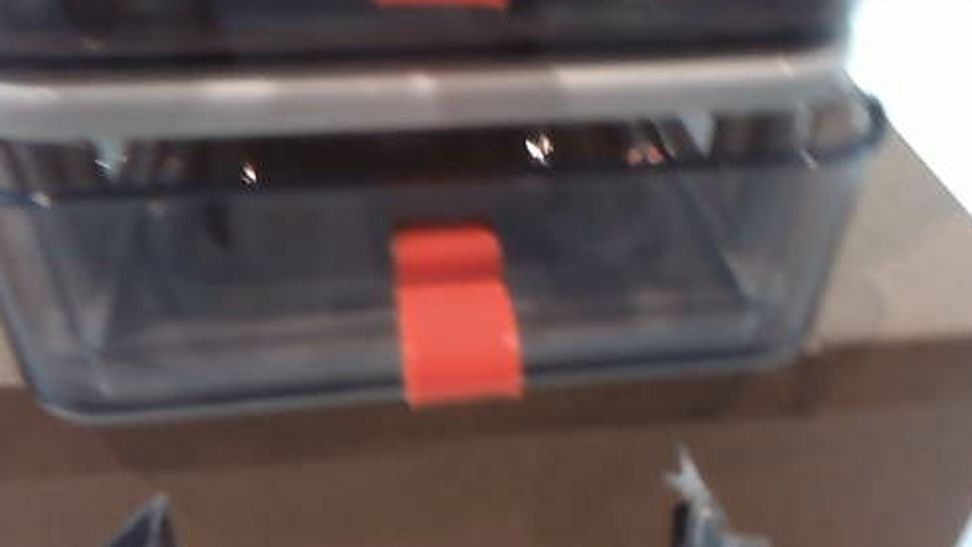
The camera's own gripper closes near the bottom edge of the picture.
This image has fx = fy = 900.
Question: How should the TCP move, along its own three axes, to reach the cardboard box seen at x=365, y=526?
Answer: Go 0.8 in to the left, 2.9 in down and 2.5 in forward.

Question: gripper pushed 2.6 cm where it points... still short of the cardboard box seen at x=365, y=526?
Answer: Yes.

